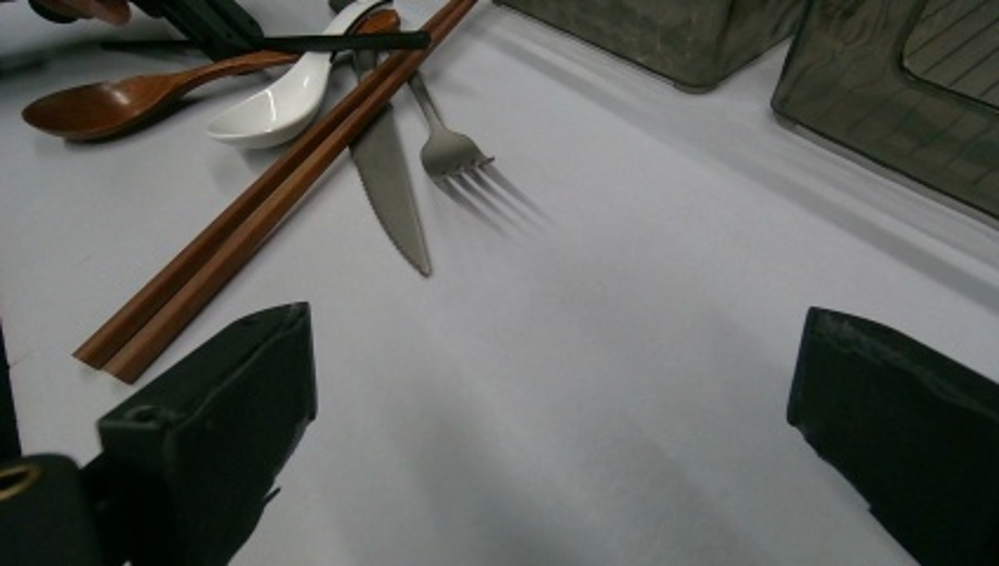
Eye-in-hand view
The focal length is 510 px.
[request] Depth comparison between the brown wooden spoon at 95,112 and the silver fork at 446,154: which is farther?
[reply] brown wooden spoon
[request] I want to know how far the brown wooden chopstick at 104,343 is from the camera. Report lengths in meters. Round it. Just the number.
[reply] 0.16
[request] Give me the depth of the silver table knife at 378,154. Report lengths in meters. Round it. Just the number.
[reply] 0.21
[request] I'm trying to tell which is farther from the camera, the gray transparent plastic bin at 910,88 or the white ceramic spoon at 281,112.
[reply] white ceramic spoon
